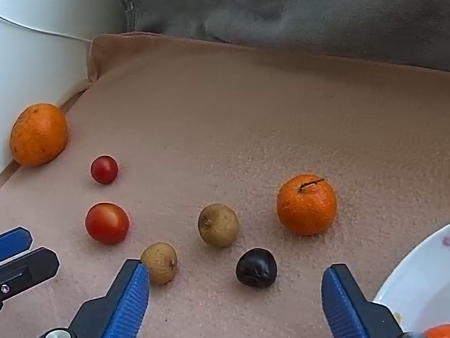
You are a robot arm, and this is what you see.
Width of the dark fruit located at [257, 268] please. Answer in a sentence.
That'd be about 24 millimeters.
Tell me the distance from the camera to the cherry tomato located at [107, 221]. Tell me briefly.
Looks like 254 millimeters.
If you stretched a string from the dark fruit located at [257, 268] straight to the cherry tomato located at [107, 221], how long would it be? Tell me briefly.
Roughly 120 millimeters.
